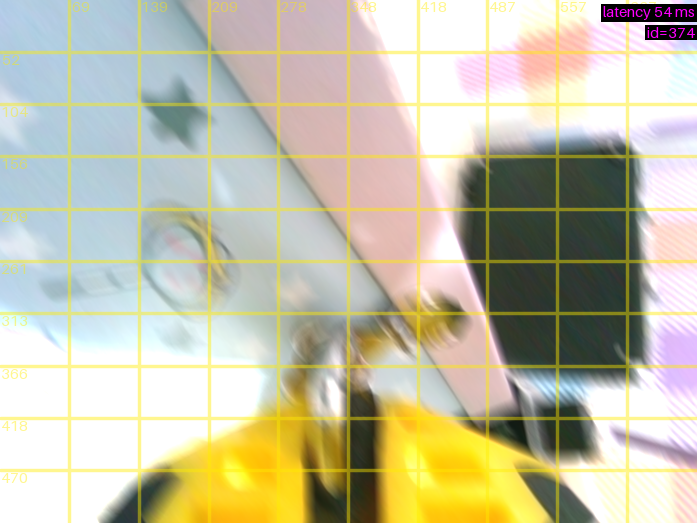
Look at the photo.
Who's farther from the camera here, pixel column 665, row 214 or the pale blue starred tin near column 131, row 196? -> Pixel column 665, row 214
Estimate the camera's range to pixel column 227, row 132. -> 6.4 centimetres
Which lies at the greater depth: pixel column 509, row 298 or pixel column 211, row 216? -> Pixel column 509, row 298
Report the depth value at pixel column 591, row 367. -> 46.4 centimetres
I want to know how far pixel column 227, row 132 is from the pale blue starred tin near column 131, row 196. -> 2.2 centimetres
